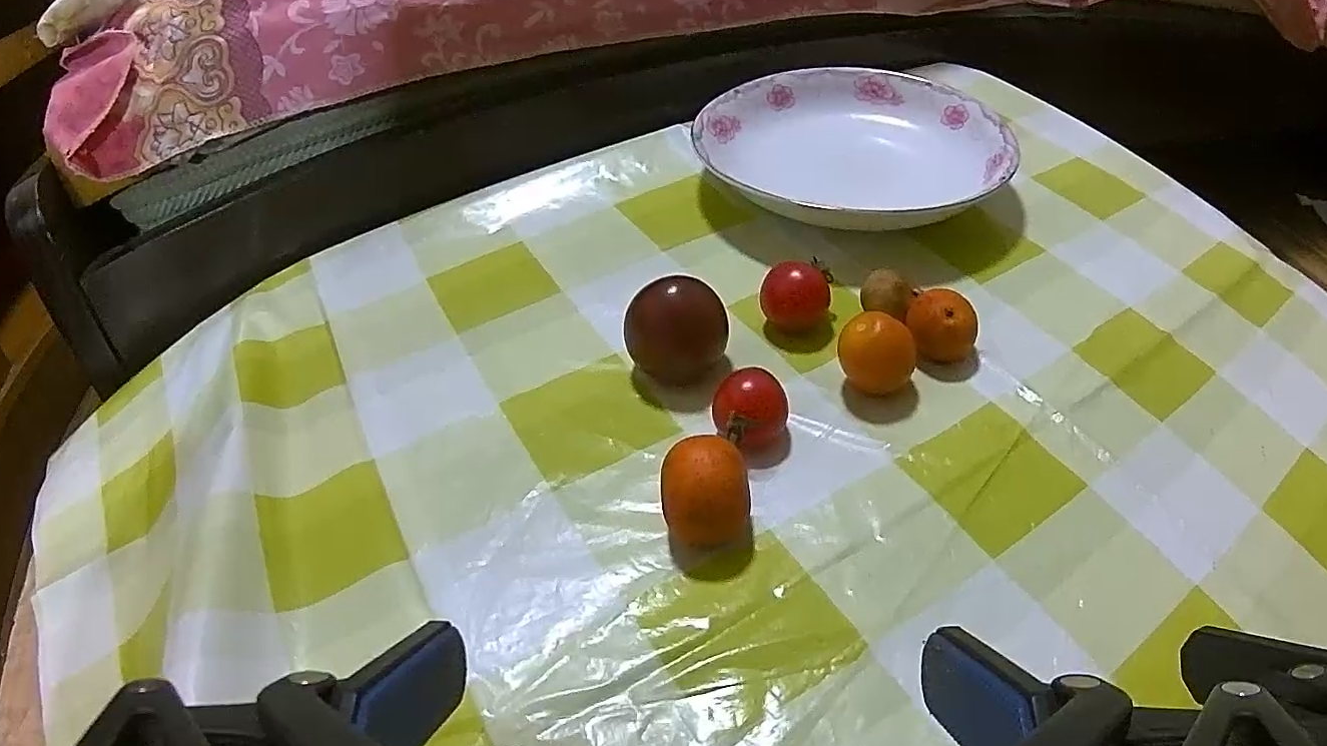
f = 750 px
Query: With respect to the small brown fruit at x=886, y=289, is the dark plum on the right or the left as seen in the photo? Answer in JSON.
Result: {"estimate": "left"}
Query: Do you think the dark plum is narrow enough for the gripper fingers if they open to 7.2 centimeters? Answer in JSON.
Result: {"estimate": true}
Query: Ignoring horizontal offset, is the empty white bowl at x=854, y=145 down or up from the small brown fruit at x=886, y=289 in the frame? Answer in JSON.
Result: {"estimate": "up"}
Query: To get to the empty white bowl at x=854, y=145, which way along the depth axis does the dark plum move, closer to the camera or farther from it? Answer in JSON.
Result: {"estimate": "farther"}
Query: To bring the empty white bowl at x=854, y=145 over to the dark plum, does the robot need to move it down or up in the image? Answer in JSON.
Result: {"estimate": "down"}
